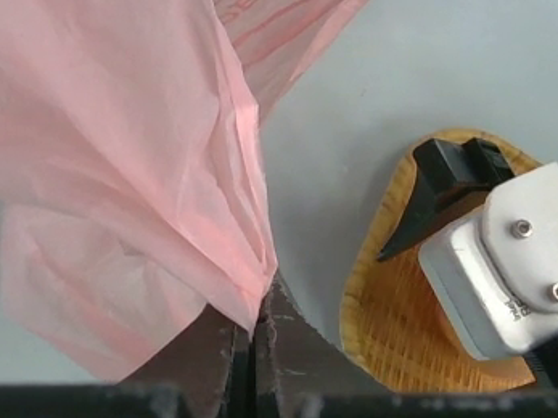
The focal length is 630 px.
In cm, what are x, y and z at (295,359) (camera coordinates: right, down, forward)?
(0.2, 2.2, 9.1)

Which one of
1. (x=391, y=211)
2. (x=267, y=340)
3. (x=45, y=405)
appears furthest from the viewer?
(x=391, y=211)

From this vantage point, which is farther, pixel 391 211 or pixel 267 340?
pixel 391 211

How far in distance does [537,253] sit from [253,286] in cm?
9.4

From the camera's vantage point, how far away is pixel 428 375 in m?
0.364

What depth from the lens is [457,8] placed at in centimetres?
47.5

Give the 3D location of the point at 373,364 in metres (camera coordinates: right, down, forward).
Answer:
(0.052, 0.086, 0.349)

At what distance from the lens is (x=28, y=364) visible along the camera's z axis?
0.315 m

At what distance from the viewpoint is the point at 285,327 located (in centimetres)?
10.6

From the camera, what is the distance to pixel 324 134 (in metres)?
0.407

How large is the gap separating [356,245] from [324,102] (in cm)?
9.7

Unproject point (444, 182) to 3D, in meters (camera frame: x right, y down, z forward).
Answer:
(0.069, -0.011, 0.266)

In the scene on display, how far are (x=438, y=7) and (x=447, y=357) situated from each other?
0.844 ft

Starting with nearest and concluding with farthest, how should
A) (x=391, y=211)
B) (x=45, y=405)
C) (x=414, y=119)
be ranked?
(x=45, y=405)
(x=391, y=211)
(x=414, y=119)

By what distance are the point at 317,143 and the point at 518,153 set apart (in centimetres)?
13.5

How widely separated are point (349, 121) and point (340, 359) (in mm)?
336

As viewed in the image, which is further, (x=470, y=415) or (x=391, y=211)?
(x=391, y=211)

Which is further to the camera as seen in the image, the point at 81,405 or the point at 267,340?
the point at 267,340

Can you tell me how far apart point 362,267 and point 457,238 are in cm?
18.1

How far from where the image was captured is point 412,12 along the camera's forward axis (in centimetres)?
46.0

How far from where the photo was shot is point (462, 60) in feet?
1.511

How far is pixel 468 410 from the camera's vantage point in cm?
3.5

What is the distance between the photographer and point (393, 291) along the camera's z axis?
0.372 meters
